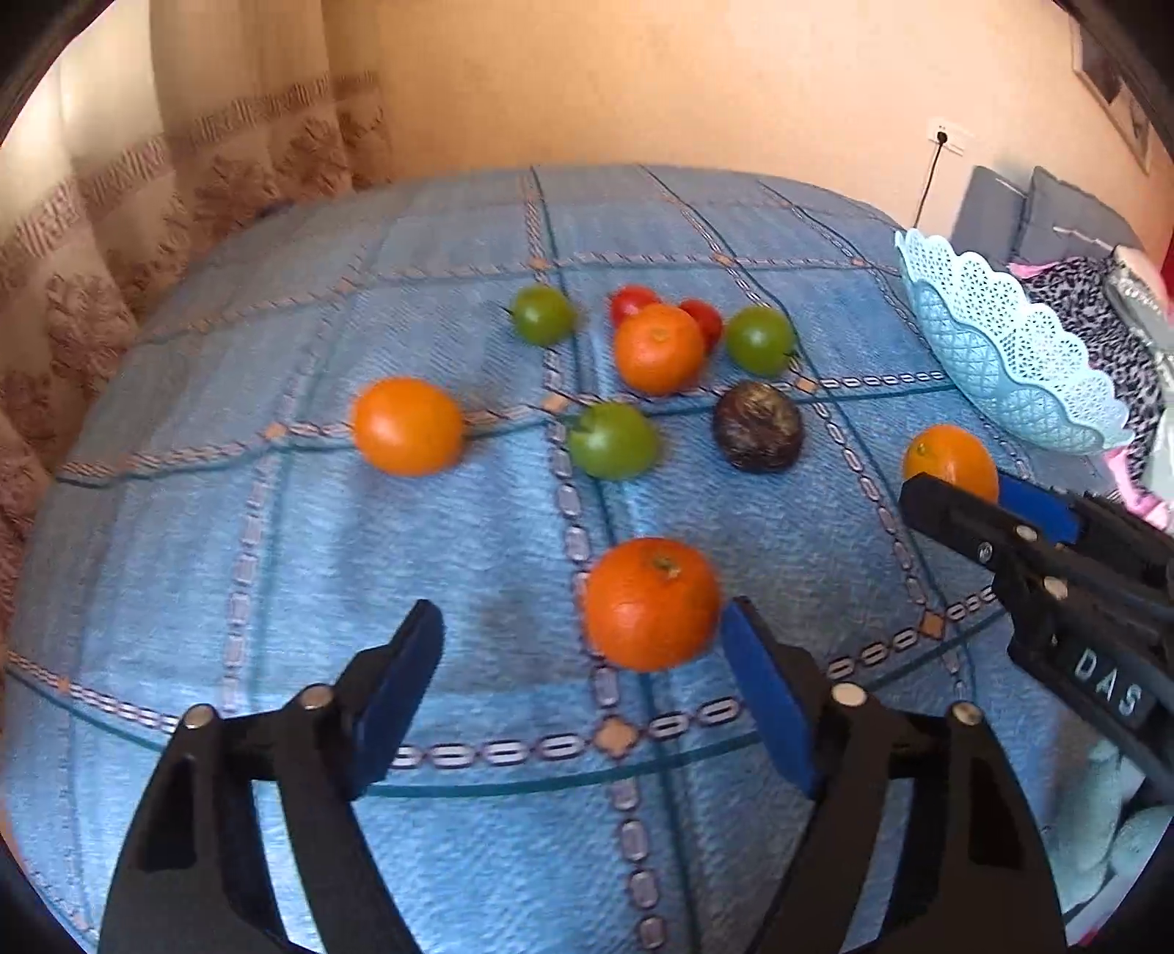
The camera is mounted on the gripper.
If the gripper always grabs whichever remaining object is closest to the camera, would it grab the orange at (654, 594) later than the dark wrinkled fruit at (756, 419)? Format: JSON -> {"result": "no"}
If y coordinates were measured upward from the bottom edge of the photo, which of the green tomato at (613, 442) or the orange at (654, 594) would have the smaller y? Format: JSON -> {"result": "the orange"}
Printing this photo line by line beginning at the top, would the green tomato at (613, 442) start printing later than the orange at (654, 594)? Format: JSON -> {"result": "no"}
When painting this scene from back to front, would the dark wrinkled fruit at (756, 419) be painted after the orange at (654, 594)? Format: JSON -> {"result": "no"}
